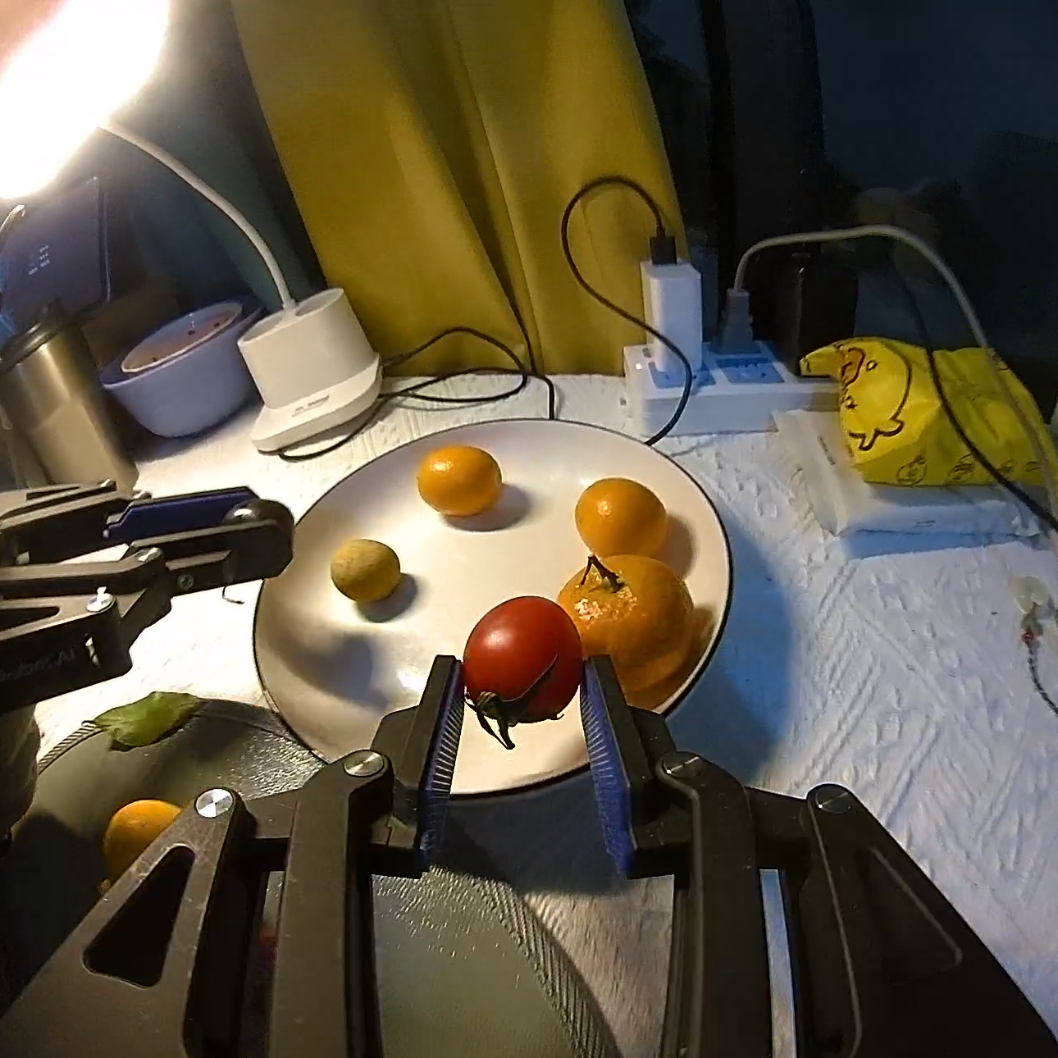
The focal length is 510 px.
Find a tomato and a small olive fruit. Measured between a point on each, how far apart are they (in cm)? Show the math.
Tomato: pixel (524, 661), depth ≈ 11.1 cm
Small olive fruit: pixel (366, 571), depth ≈ 18.8 cm
Difference in the image plane ≈ 6.2 cm
Depth difference = 18.8 - 11.1 = 7.7 cm
Distance = sqrt(difference in the image plane^2 + depth difference^2) = sqrt(6.2^2 + 7.7^2) = 9.9 cm
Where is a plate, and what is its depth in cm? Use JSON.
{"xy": [331, 657], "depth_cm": 18.1}
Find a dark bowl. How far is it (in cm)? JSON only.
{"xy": [200, 763], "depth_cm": 15.4}
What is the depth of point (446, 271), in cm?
30.2
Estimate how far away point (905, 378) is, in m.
0.164
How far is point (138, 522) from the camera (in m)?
0.138
